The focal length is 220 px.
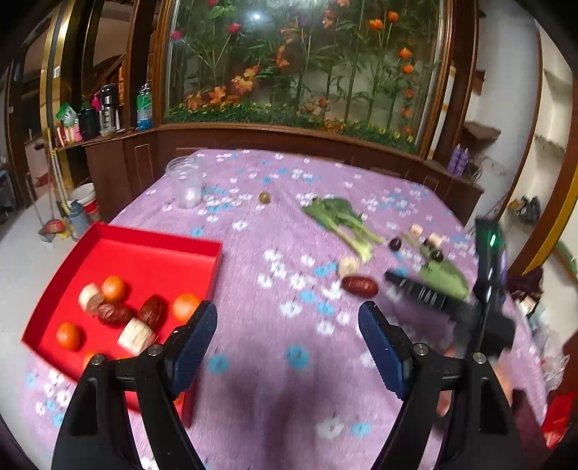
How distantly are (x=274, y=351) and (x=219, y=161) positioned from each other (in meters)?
0.544

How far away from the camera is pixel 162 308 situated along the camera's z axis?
0.215m

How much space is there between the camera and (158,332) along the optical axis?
0.202 metres

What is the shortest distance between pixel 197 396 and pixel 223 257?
7.80 inches

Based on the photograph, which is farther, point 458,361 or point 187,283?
point 187,283

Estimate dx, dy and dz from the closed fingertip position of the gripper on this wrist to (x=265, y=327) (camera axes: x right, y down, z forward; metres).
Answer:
(-0.025, 0.060, 0.109)

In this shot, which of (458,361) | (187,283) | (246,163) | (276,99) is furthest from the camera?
(276,99)

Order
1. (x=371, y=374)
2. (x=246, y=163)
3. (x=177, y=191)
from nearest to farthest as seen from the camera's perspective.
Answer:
(x=371, y=374)
(x=177, y=191)
(x=246, y=163)

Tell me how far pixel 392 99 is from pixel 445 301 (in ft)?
4.873

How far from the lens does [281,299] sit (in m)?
0.273

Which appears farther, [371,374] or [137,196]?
[137,196]

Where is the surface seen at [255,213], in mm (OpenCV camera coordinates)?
(-61, -57, 414)

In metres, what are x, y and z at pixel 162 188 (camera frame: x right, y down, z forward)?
(-0.286, -0.126, 0.437)

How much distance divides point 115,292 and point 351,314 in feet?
0.972

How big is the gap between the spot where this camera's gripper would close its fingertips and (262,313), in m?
0.135

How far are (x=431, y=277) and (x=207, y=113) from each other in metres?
1.397

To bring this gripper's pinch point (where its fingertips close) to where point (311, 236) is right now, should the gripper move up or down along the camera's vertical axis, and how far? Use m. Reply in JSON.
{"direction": "up", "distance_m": 0.047}

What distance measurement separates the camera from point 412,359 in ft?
0.220

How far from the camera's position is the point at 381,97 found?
3.657ft

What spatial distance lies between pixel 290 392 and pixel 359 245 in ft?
0.835

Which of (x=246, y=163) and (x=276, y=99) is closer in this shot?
(x=246, y=163)

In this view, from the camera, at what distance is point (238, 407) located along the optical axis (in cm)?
16.3

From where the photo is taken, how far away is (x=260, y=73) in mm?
1004

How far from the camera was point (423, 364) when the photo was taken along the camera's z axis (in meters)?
0.062

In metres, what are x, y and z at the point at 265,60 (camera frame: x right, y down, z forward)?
(-0.130, -1.056, 0.955)

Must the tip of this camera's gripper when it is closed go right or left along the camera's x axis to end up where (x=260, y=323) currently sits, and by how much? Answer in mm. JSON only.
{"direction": "left", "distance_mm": 31}

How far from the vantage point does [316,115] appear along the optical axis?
47.23 inches
